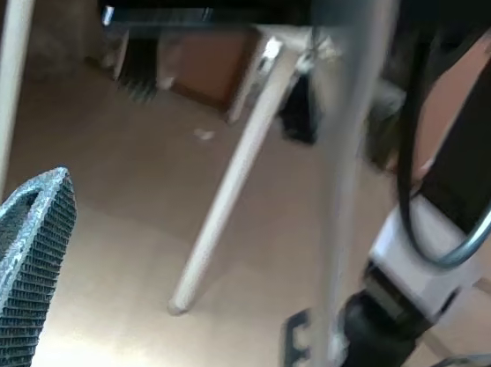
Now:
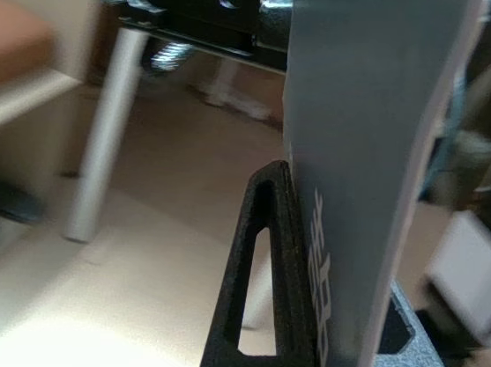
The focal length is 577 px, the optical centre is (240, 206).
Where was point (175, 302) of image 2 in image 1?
[102, 296]
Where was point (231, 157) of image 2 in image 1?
[143, 133]
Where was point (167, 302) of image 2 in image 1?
[92, 295]
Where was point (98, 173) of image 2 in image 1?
out of view
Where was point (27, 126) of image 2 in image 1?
out of view
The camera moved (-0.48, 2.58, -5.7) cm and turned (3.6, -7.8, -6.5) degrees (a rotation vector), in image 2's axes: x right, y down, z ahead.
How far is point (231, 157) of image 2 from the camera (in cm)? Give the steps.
Match in image 1: (143, 133)
Lens distortion: small
With the camera's turn undone = (143, 133) rotated by (-3.6, 7.8, 6.5) degrees = (229, 164)
Disparity in y = 164 − 157 = 7 px, too small to triangulate
Depth ≈ 201.8 cm
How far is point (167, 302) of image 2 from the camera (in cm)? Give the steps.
Match in image 1: (92, 295)
Lens distortion: small
With the camera's turn undone = (92, 295) rotated by (-3.6, 7.8, 6.5) degrees = (161, 317)
Disparity in y = 317 − 302 = 15 px
Pixels from centre = 317 − 206 = 111 px
Depth = (focal length × move down − pixels from centre × move ahead) ÷ disparity = (577 × 2.58 − 111 × (-5.7)) ÷ 15 = (1488.66 − (-632.7)) ÷ 15 = 2121.36 ÷ 15 = 141.4 cm
